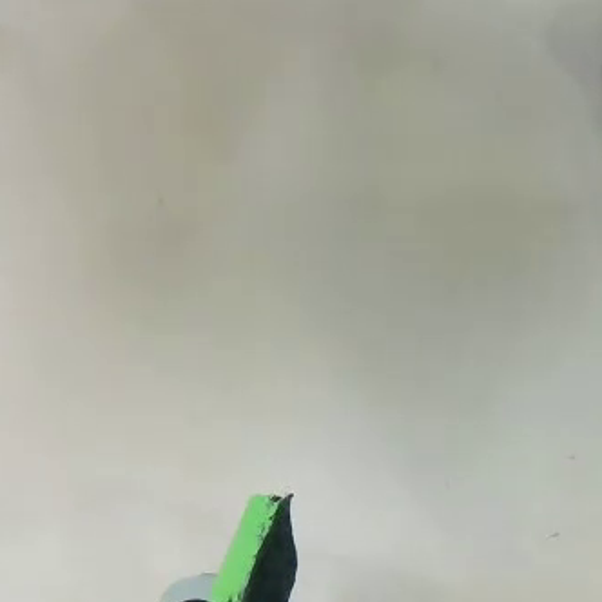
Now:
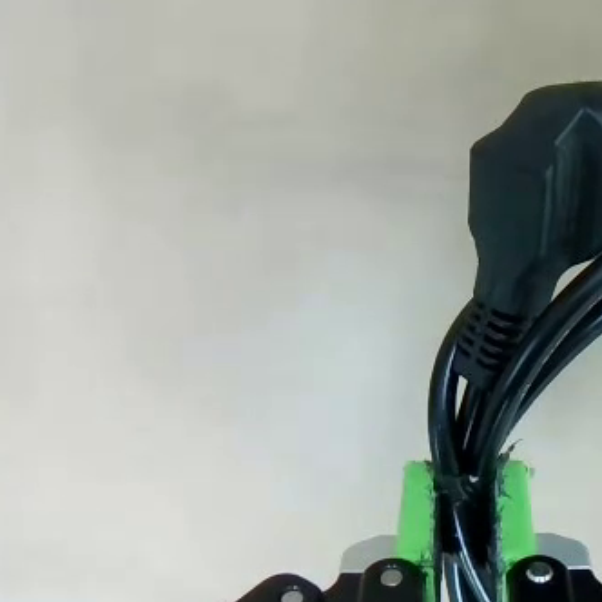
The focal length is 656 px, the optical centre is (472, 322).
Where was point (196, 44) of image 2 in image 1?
[458, 2]
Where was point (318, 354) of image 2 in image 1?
[522, 274]
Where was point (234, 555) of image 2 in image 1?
[392, 498]
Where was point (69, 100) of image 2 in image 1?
[333, 23]
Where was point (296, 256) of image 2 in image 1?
[518, 184]
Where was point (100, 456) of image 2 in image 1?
[272, 375]
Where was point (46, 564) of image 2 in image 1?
[153, 519]
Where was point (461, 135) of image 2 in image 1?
out of view
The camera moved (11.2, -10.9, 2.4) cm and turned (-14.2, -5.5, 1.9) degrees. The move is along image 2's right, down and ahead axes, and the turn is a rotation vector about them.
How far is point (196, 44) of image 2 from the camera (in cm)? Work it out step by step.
Same point in image 1: (458, 2)
Lens distortion: too large to triangulate
Depth by eye ≈ 20.8 cm
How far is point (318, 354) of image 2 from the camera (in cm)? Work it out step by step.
Same point in image 1: (522, 274)
Lens distortion: small
Corrected for the turn = (522, 274) rotated by (14.2, 5.5, -1.9) degrees = (586, 99)
Shift in x = 586 − 318 = 268 px
Pixels from centre = 586 − 472 = 114 px
Depth = (focal length × move right − pixels from centre × move ahead) ÷ shift = (656 × 11.2 − 114 × 2.4) ÷ 268 = (7347.2 − 273.6) ÷ 268 = 7073.6 ÷ 268 = 26.4 cm
